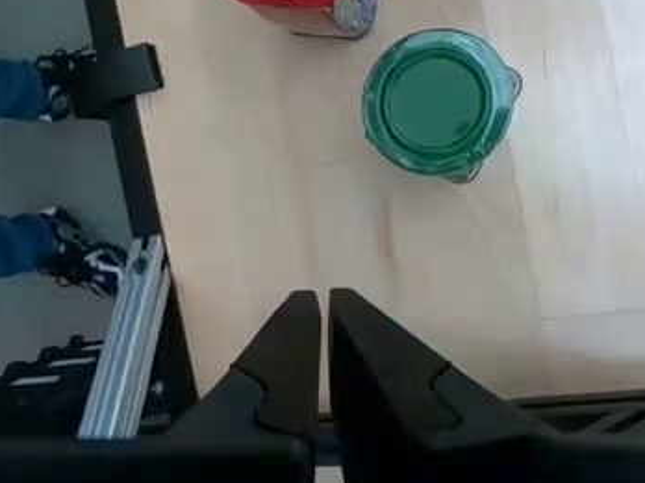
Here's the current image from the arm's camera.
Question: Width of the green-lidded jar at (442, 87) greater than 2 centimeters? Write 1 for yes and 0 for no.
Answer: 1

